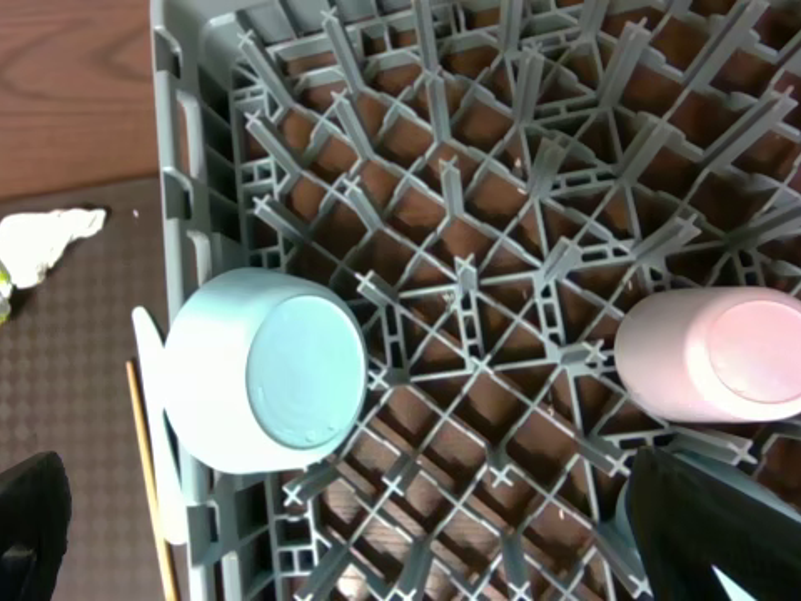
| planar gripper move to the grey rack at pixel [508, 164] | right: 0.10 metres, up: 0.00 metres |
| the pink cup depth (from camera) | 0.23 metres |
| side shift to align with the pink cup | right: 0.16 metres |
